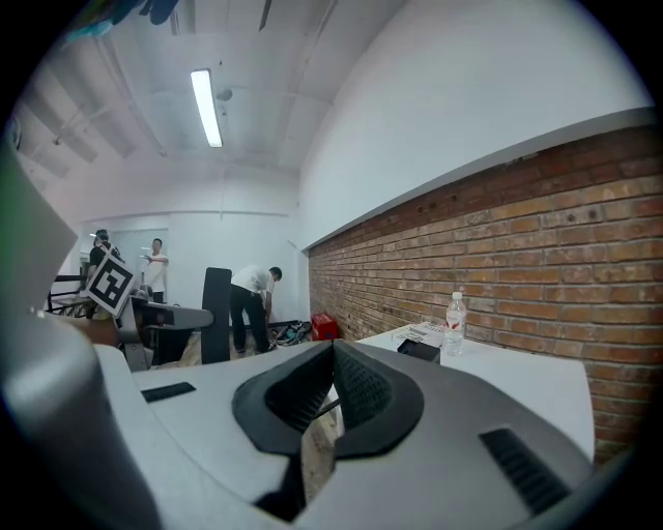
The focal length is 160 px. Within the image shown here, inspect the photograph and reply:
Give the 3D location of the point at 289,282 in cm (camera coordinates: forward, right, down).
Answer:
(285.3, -81.1, 34.8)

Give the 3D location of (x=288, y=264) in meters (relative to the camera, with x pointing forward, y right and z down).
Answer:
(2.866, -0.832, 0.019)

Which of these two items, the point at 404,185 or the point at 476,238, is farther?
the point at 404,185

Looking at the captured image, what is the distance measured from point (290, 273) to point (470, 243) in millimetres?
2730

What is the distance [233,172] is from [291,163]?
3.839ft

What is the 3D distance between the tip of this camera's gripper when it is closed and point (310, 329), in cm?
271.4

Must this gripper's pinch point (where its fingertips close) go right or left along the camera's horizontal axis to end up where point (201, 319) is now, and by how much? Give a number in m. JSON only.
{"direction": "left", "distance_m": 0.192}

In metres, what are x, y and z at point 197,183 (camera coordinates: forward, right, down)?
(2.223, -2.569, -1.515)

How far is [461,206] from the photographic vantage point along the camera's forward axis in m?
0.553

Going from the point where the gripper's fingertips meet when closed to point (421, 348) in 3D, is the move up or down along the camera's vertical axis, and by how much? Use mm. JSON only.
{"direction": "down", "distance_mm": 191}

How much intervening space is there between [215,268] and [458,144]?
837 millimetres

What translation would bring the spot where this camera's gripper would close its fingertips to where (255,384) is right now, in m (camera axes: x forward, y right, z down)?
(-0.054, -0.026, -0.002)

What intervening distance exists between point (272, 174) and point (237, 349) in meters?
3.175

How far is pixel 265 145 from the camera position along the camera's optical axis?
2.279 metres

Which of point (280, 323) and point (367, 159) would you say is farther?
point (280, 323)

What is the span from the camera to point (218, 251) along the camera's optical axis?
2.382 meters

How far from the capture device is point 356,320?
1349 millimetres

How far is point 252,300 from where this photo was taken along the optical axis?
5.931ft

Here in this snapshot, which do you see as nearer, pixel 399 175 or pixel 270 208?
pixel 399 175

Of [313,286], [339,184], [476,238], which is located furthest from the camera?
[313,286]

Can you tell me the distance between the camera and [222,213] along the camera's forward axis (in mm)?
2427

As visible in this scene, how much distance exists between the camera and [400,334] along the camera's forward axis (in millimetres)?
606

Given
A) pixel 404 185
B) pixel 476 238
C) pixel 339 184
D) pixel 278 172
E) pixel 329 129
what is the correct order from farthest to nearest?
pixel 278 172
pixel 329 129
pixel 339 184
pixel 404 185
pixel 476 238

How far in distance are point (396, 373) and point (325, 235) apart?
1629 mm

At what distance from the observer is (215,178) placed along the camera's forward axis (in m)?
2.372

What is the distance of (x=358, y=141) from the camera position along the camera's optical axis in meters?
1.020

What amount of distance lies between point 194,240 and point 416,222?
3237mm
